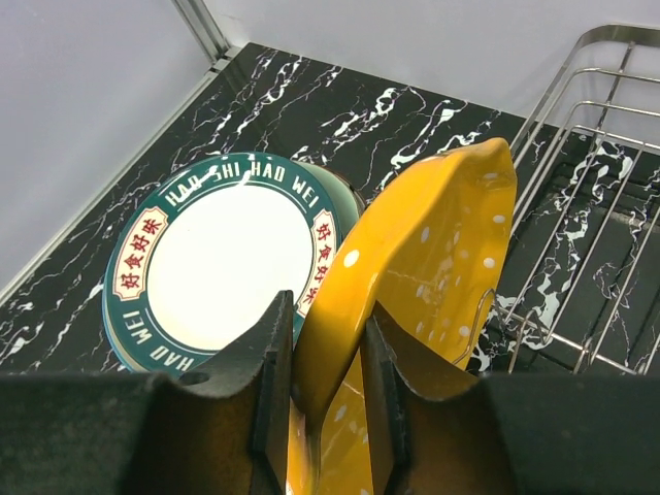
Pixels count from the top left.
point 405,149 distance to camera	437 mm
camera depth of point 583,43	313 mm
point 96,345 vs point 233,164 farther	Point 96,345
